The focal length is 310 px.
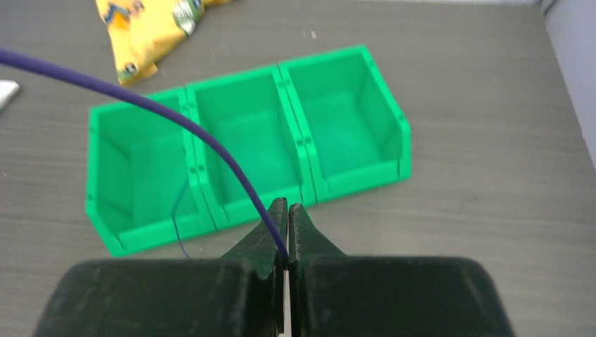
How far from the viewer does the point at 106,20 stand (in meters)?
0.539

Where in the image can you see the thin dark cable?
(140, 105)

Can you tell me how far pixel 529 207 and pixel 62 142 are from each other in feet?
2.128

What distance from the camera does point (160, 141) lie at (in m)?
0.436

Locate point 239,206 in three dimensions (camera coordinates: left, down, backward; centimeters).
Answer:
(6.2, 3.8, -34.5)

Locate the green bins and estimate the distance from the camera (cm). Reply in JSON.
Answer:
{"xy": [337, 140], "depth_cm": 42.8}

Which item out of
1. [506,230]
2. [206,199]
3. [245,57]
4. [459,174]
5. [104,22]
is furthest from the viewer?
[104,22]

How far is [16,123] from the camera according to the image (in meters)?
0.461

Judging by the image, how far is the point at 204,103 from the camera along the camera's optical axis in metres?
0.401

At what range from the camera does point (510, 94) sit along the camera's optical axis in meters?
0.459

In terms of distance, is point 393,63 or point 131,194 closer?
point 131,194

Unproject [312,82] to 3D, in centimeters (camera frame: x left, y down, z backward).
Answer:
(-2.5, -12.5, -42.2)

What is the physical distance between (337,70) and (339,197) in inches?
6.83

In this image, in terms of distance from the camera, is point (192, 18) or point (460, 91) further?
point (192, 18)

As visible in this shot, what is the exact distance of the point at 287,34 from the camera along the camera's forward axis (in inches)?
20.78

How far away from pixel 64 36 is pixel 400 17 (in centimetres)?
60.5

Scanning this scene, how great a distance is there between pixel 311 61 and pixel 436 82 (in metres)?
0.216

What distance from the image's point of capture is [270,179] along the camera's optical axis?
0.406 metres

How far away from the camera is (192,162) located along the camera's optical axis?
1.092 ft
